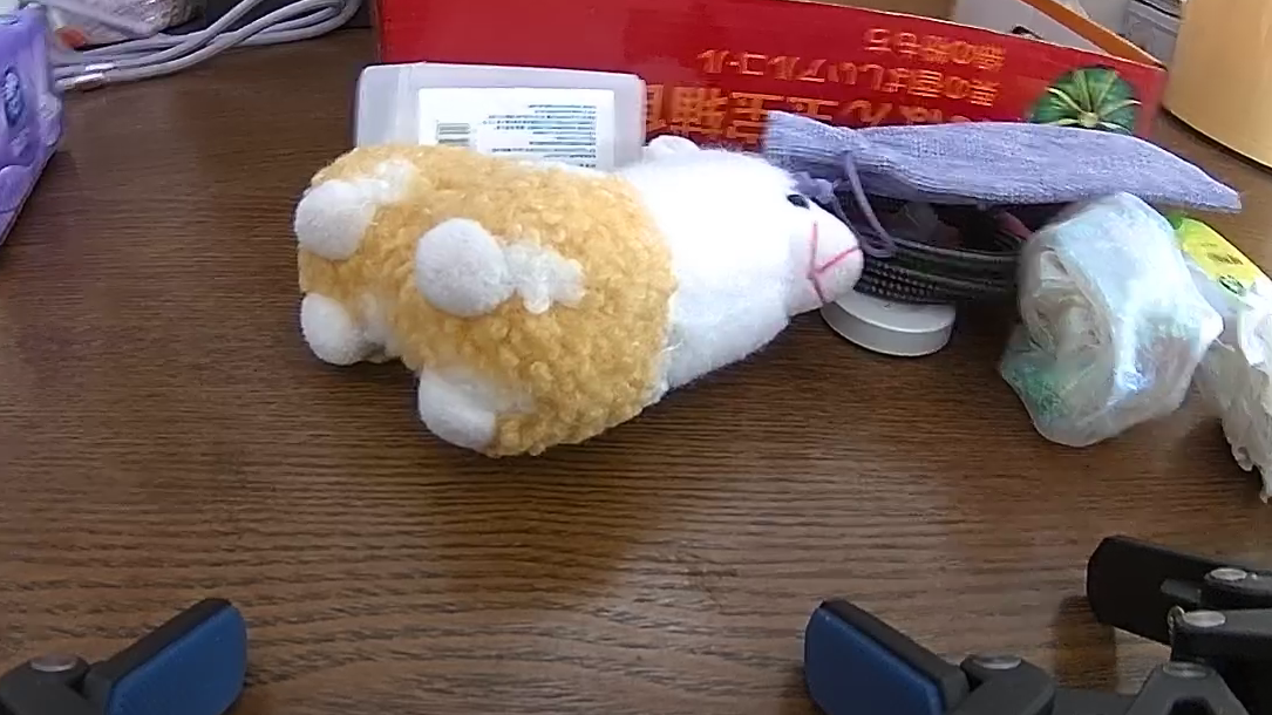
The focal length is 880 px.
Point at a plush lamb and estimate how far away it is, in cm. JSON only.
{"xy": [543, 297], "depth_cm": 16.4}
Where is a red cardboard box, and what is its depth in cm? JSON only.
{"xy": [732, 27], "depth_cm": 28.9}
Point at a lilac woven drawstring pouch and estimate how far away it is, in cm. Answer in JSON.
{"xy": [966, 159], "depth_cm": 21.8}
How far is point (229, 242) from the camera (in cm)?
28.2
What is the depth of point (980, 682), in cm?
9.2
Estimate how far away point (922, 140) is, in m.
0.234
